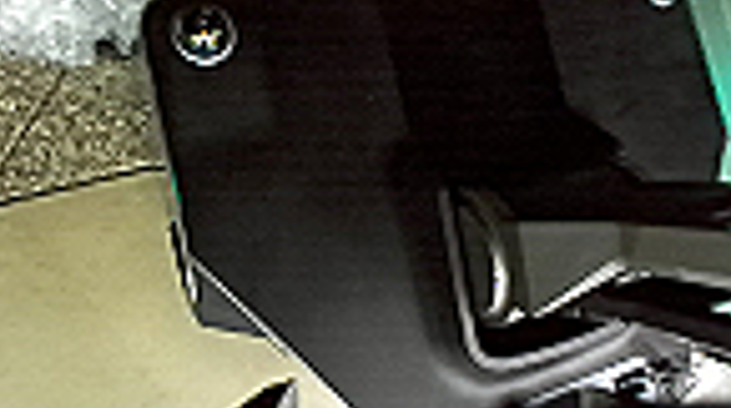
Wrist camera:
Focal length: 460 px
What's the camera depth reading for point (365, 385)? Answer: Looks like 0.416 m.
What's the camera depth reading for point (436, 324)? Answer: Looks like 0.430 m.
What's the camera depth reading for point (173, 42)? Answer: Looks like 0.400 m.
